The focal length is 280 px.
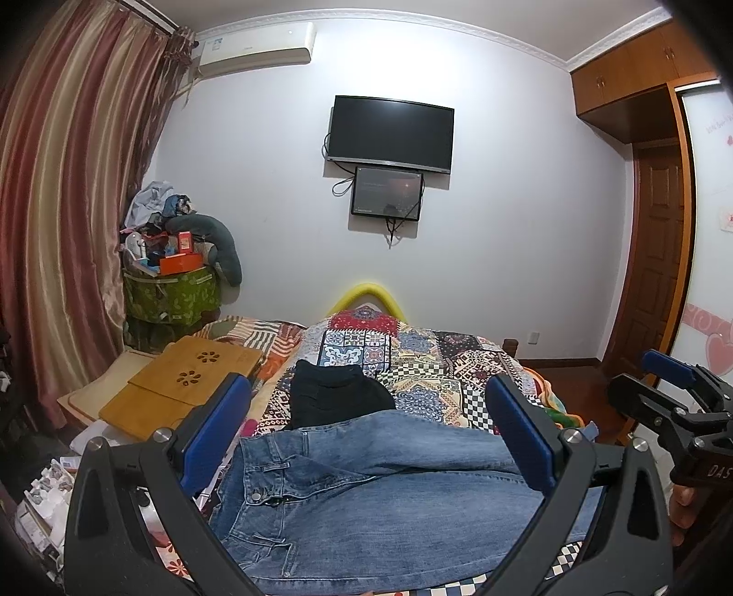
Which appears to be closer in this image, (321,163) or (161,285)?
(161,285)

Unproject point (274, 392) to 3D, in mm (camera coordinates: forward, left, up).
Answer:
(675, 243, -251)

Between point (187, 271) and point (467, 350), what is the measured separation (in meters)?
1.431

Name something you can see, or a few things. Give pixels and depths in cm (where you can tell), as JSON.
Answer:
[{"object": "TV", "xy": [392, 133], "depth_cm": 144.7}, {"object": "folded black garment", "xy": [336, 394], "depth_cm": 65.8}, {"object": "patchwork quilt", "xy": [425, 358], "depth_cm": 83.6}, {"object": "cluttered green storage box", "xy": [174, 293], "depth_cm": 129.3}, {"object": "wooden lap desk", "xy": [183, 385], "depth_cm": 63.1}, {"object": "wooden door", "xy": [660, 256]}]

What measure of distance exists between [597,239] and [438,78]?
169.9cm

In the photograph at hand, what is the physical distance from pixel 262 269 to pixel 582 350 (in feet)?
8.731

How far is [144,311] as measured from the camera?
1.314 meters

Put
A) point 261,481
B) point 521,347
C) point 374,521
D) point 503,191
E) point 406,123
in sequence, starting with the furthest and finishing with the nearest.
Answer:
point 521,347 > point 503,191 > point 406,123 > point 261,481 > point 374,521

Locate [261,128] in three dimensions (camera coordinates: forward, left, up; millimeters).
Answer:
(1492, 687, 1082)

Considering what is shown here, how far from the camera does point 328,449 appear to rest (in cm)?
45.0

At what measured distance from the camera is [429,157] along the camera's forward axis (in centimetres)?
148.1

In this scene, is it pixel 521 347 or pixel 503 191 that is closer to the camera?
pixel 503 191

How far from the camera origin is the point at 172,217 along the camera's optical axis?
4.595 ft

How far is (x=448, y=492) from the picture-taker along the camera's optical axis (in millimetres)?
316

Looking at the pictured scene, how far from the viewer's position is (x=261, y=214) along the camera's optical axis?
163.7 cm

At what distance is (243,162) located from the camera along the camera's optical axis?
154.7cm

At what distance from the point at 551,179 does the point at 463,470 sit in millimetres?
1985

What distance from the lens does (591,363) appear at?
6.270 ft
